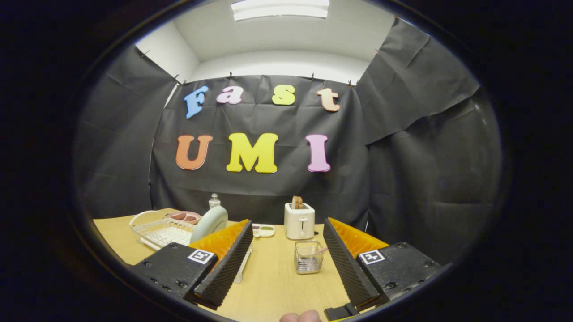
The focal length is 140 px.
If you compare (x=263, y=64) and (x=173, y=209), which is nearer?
(x=173, y=209)

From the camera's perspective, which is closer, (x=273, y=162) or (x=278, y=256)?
(x=278, y=256)

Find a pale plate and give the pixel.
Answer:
(209, 222)

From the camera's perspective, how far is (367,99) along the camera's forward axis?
3.145ft

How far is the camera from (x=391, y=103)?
67.9 cm

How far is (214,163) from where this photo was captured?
894 mm

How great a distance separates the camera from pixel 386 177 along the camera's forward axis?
0.796 meters

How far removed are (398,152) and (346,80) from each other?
111.0cm

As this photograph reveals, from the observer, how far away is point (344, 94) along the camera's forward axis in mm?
1108

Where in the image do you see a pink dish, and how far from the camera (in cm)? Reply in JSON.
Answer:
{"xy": [184, 216], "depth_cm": 61.5}

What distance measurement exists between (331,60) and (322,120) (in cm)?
122.9

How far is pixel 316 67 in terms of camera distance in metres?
1.249

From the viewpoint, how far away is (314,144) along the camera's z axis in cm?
100.7

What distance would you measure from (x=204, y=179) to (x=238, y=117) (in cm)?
57.2

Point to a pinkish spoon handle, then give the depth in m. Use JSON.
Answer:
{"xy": [323, 250], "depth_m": 0.304}

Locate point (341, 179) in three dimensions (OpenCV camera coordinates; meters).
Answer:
(0.371, 0.121, 1.002)

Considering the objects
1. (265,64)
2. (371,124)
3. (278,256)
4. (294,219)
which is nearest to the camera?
(278,256)

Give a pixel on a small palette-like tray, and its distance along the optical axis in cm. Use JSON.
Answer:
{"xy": [262, 230], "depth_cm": 61.6}

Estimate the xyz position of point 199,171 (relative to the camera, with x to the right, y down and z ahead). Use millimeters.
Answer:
(-642, 59, 868)

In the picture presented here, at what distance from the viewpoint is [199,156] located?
0.885 m

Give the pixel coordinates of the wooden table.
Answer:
(273, 281)

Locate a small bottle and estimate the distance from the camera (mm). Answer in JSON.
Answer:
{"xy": [214, 201], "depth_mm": 619}

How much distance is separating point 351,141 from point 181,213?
1.326 meters
